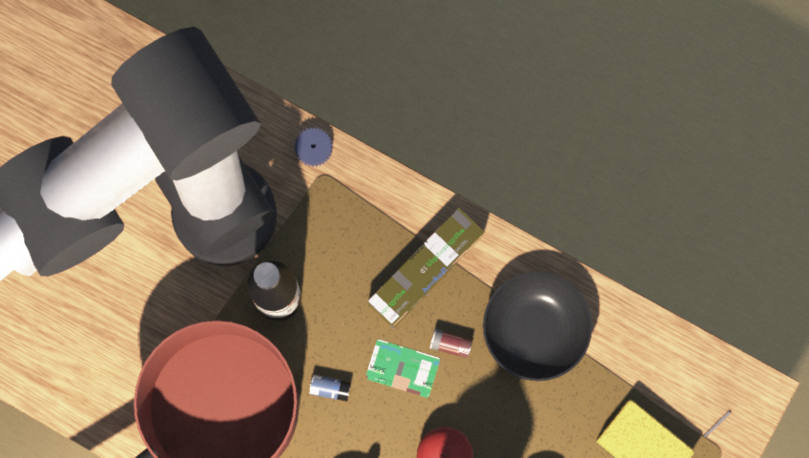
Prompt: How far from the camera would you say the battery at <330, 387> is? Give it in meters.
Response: 2.28 metres

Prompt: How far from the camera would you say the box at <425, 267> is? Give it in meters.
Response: 2.29 metres

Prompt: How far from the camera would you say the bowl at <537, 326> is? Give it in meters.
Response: 2.31 metres

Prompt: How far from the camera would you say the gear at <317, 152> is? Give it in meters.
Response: 2.33 metres

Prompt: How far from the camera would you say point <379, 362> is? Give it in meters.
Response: 2.31 metres

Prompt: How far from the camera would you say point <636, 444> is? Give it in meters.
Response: 2.26 metres

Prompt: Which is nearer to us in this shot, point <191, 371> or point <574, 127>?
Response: point <191, 371>

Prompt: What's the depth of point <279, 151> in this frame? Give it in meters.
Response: 2.35 metres

